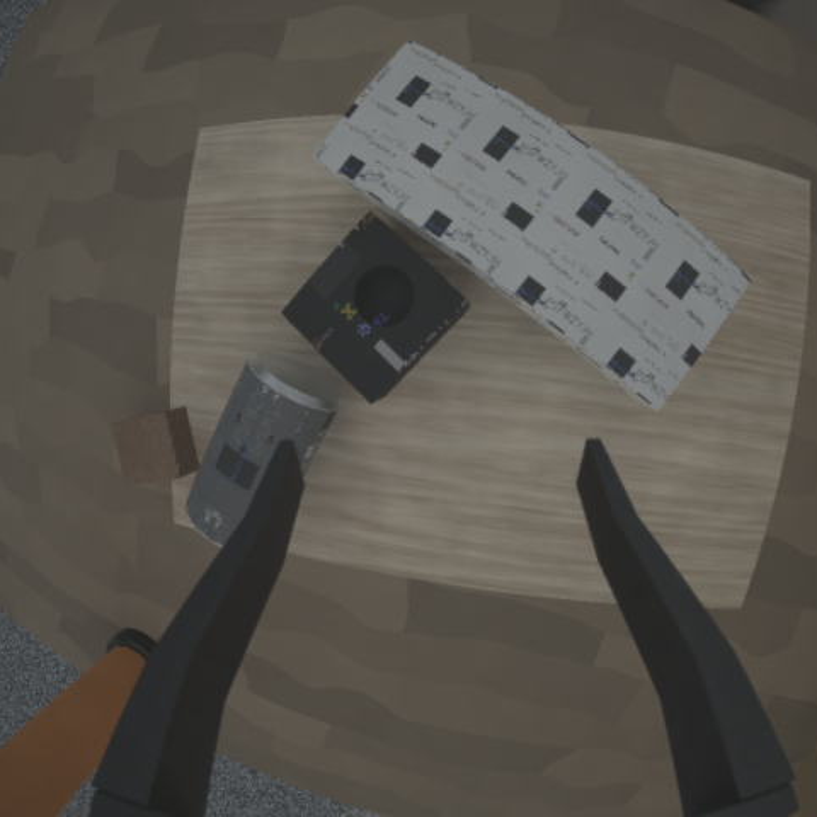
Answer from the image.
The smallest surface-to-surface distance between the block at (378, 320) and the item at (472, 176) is 7 millimeters.
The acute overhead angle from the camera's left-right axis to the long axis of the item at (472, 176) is 36°.
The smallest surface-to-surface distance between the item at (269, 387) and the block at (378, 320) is 14 millimeters.
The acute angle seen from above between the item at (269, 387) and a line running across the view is 59°.
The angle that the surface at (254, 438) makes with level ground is 8°.
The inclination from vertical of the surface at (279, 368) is 0°.
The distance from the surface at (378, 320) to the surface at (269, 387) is 78 millimeters.
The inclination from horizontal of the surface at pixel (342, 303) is 0°.
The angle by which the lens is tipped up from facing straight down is 15°.
